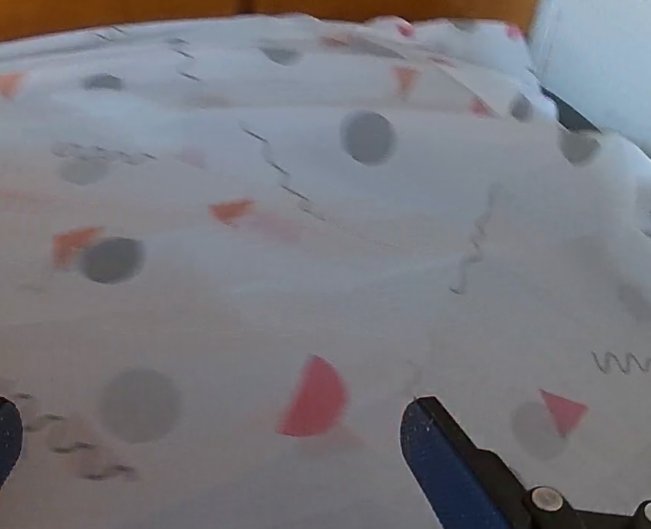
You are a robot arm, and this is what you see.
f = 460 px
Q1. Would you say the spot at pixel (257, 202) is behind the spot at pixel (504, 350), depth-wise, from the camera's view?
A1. yes

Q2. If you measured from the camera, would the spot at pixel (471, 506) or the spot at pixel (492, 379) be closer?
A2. the spot at pixel (471, 506)

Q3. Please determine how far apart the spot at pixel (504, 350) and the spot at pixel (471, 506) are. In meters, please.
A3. around 0.14 meters

